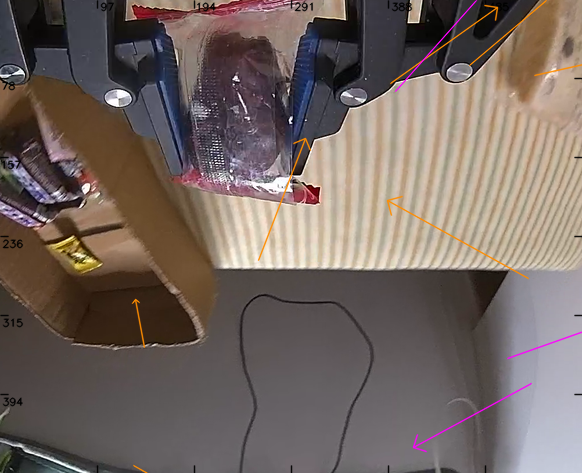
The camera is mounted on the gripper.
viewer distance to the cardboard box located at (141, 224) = 198 millimeters
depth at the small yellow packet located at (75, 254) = 274 millimeters
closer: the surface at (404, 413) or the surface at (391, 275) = The surface at (404, 413)
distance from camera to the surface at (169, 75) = 76 millimeters
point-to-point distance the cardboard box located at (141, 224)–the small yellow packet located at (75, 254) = 128 millimeters
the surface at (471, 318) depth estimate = 583 millimeters
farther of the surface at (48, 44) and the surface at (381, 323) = The surface at (381, 323)
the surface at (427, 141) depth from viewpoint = 203 millimeters
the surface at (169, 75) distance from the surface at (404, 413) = 532 millimeters
